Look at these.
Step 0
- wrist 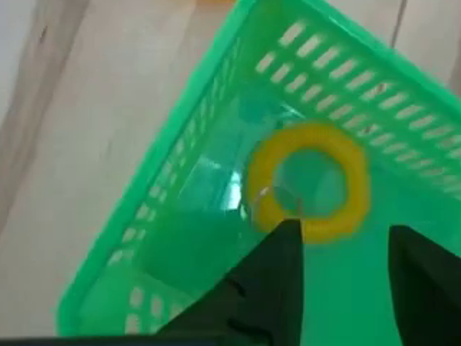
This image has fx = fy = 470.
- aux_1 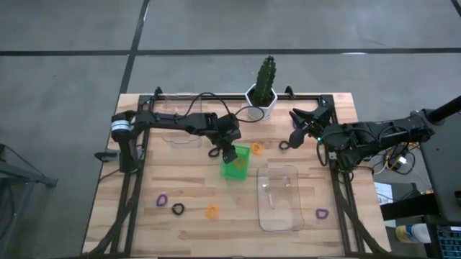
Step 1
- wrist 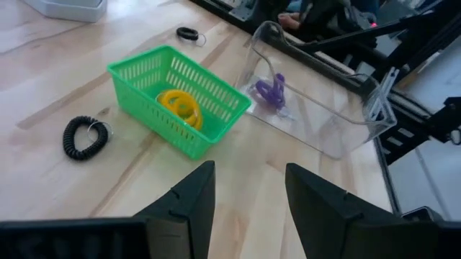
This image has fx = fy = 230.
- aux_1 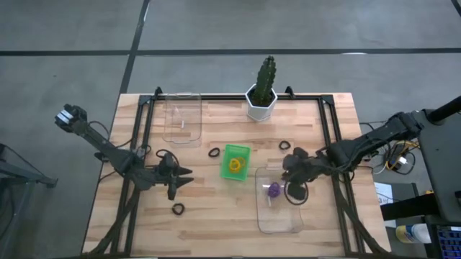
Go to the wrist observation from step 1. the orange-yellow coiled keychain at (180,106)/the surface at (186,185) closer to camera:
surface at (186,185)
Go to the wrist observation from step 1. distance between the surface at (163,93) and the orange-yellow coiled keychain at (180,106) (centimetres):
3.5
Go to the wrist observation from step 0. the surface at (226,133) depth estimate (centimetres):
18.3
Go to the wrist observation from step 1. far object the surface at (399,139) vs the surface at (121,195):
surface at (399,139)
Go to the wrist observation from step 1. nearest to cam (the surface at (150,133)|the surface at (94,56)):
surface at (150,133)
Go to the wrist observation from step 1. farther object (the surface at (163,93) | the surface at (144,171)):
surface at (163,93)
